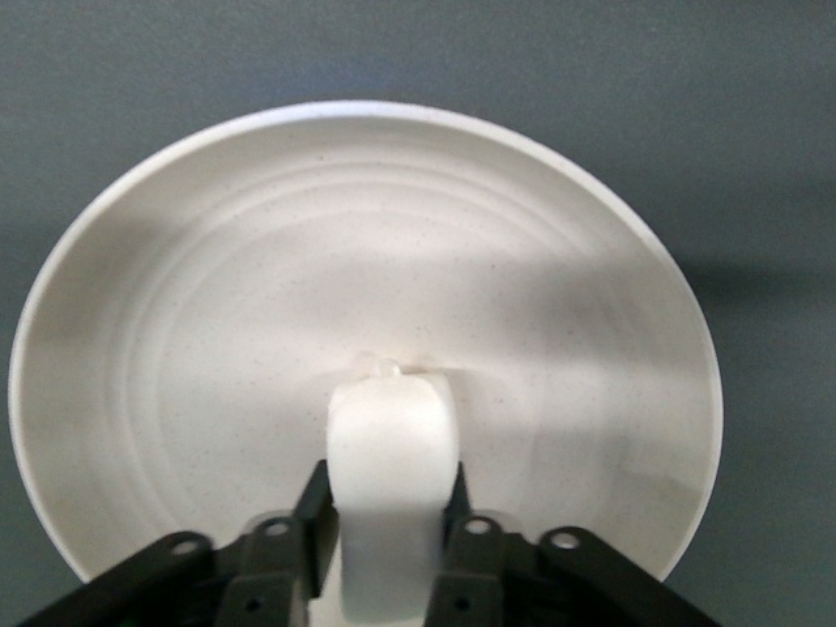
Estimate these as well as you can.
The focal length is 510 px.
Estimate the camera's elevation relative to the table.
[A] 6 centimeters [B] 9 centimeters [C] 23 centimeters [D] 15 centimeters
D
